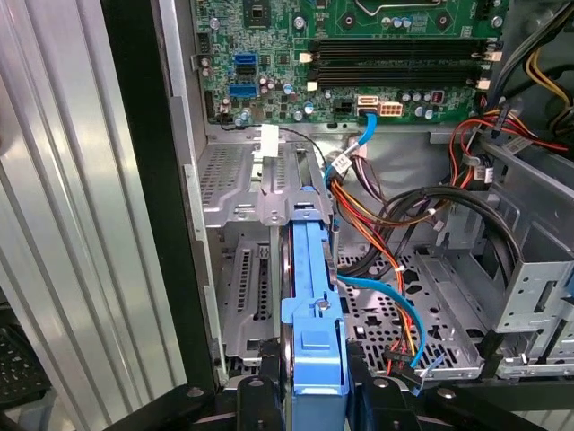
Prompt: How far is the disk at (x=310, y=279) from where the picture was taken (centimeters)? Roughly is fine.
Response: 17 cm.

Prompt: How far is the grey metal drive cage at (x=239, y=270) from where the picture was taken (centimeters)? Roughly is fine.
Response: 35 cm.

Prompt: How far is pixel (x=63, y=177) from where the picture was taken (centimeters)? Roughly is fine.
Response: 36 cm.

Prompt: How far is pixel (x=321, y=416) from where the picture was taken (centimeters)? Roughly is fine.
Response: 13 cm.

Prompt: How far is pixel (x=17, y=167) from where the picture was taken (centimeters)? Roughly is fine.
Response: 35 cm.

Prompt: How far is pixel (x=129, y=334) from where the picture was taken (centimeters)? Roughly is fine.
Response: 47 cm.

